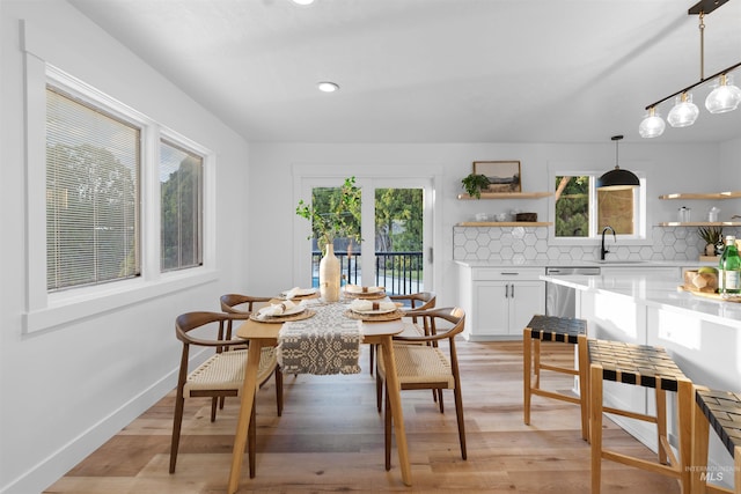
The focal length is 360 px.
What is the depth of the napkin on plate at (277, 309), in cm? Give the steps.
Edge pixels: (257, 315), (302, 308)
Real size ≈ 23.4 cm
Size in the image = √((302 − 257)² + (315 − 308)²) = 46 px
Depth = focal length × real size ÷ size in the image = 360 × 23.4 ÷ 46 = 183.1 cm
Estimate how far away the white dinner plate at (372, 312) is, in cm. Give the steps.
Edge pixels: (349, 311), (397, 309)
Real size ≈ 25.0 cm
Size in the image = √((397 − 349)² + (311 − 309)²) = 48 px
Depth = focal length × real size ÷ size in the image = 360 × 25.0 ÷ 48 = 187.5 cm
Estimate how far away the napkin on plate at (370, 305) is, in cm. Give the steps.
Edge pixels: (348, 306), (395, 306)
Real size ≈ 25.5 cm
Size in the image = 395 − 348 = 47 px
Depth = focal length × real size ÷ size in the image = 360 × 25.5 ÷ 47 = 195.3 cm
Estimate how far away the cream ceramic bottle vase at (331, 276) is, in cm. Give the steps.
Edge pixels: (329, 242), (329, 302)
Real size ≈ 37.9 cm
Size in the image = 302 − 242 = 60 px
Depth = focal length × real size ÷ size in the image = 360 × 37.9 ÷ 60 = 227.4 cm
